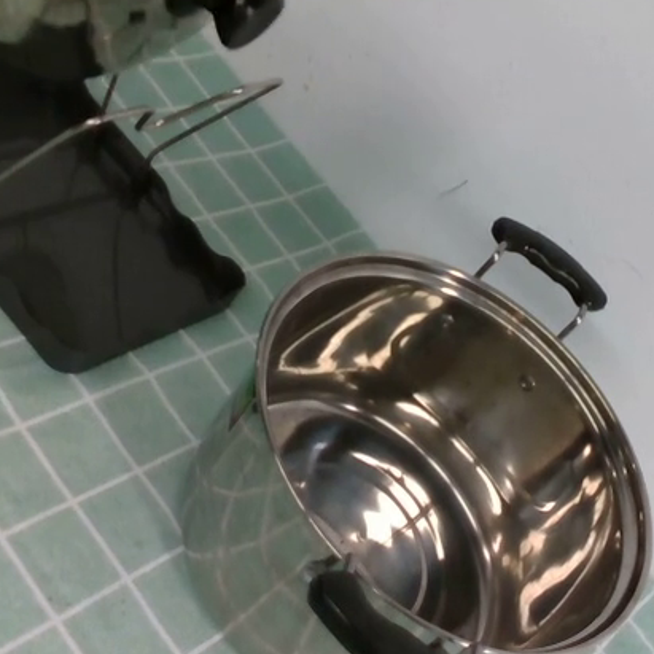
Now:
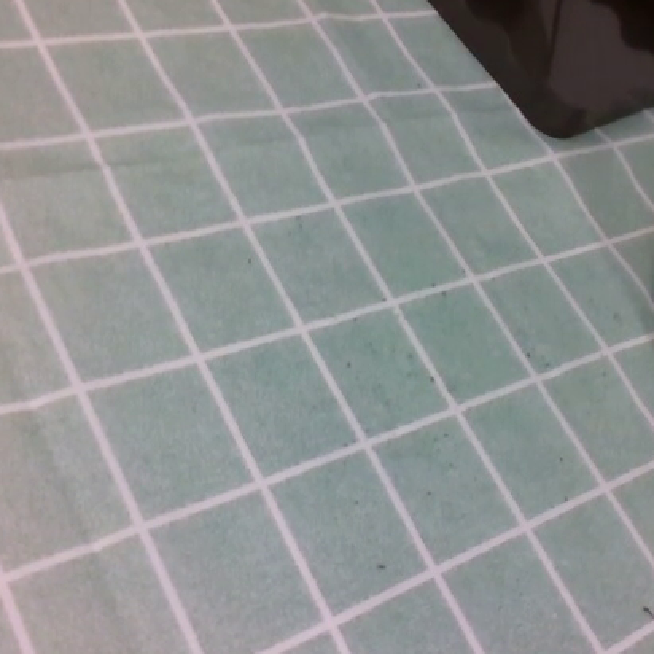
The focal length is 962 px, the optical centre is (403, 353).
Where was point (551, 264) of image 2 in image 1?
[80, 504]
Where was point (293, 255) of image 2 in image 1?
out of view
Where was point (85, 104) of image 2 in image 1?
out of view
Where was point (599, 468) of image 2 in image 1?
out of view
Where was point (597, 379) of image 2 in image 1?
[115, 607]
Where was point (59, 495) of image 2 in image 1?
out of view
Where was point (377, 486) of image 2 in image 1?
out of view
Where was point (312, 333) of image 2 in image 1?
out of view
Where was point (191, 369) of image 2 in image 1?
out of view
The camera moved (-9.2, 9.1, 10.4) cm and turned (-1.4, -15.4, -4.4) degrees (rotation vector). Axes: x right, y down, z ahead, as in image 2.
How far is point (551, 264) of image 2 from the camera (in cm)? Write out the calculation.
Same point in image 1: (80, 504)
Lens distortion: small
With the camera's turn undone = (80, 504) rotated by (1.4, 15.4, 4.4) degrees = (341, 459)
Parallax in x = 341 − 551 = -210 px
Pixels from centre = 341 − 403 = -62 px
Depth = (focal length × move right − pixels from centre × move ahead) ÷ parallax = (962 × (-9.2) − (-62) × 10.4) ÷ (-210) = (-8850.4 − (-644.8)) ÷ (-210) = -8205.6 ÷ (-210) = 39.1 cm
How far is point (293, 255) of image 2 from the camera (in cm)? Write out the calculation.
Same point in image 1: out of view, so can't triangulate
Estimated depth ≈ 35.0 cm
